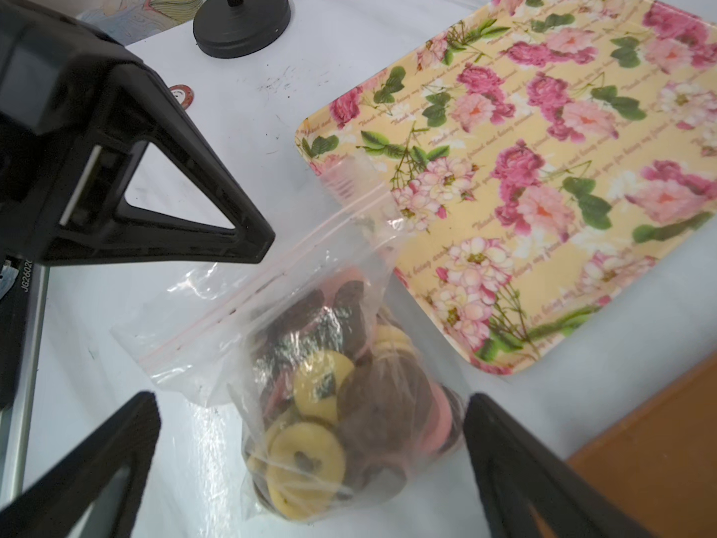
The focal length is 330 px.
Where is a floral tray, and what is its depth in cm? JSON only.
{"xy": [582, 120], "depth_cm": 23.6}
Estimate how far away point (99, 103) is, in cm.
9.5
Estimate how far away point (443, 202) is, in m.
0.227
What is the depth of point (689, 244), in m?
0.190
